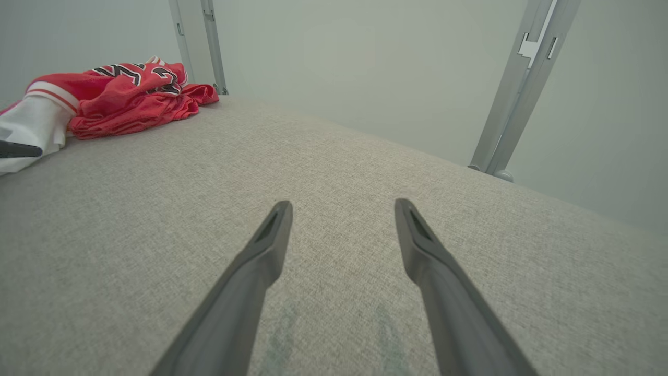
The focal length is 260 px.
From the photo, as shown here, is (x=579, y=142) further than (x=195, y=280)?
Yes

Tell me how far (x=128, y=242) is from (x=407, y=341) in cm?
18.5

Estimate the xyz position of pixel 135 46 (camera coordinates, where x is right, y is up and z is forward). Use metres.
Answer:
(-0.642, 0.456, 0.813)

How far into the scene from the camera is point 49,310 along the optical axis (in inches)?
5.22

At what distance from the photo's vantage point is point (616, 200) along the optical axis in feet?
1.498

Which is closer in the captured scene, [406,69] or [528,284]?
[528,284]

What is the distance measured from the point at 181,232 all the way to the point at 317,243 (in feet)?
0.315

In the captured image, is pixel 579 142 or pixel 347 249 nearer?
pixel 347 249

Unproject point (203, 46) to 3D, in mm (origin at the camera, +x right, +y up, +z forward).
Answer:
(-486, 526, 950)

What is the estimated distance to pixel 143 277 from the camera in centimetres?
14.9

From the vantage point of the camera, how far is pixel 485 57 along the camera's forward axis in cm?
49.2

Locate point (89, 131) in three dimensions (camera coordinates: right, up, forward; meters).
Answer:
(-0.293, 0.067, 0.300)

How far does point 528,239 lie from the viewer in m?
0.189

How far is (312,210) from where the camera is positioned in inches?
7.97

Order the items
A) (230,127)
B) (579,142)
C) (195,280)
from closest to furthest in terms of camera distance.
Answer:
1. (195,280)
2. (230,127)
3. (579,142)

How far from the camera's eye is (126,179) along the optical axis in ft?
0.764

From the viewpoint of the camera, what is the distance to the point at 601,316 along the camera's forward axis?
0.136 metres

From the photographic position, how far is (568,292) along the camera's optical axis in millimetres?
149

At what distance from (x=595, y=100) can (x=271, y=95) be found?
2.781 ft

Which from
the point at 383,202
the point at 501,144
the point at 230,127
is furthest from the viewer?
the point at 501,144

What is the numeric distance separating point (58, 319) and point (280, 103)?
33.59 inches

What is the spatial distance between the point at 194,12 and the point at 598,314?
120.1cm

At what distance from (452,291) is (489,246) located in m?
0.139
